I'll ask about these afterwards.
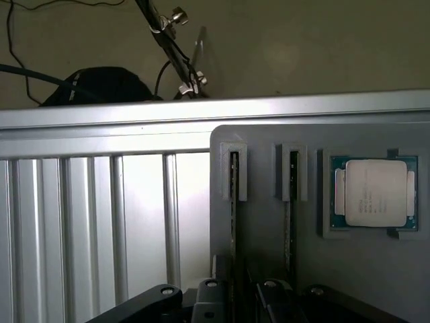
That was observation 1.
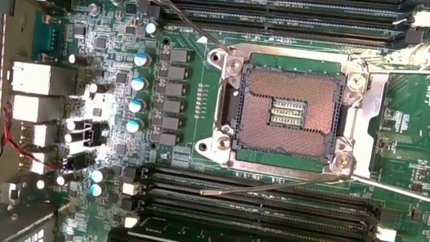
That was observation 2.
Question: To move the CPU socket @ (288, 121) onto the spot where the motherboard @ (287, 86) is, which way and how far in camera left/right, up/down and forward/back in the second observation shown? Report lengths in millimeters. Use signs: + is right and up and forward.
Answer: [-2, 21, -2]

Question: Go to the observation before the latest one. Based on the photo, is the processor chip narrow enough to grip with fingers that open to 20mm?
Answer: nope

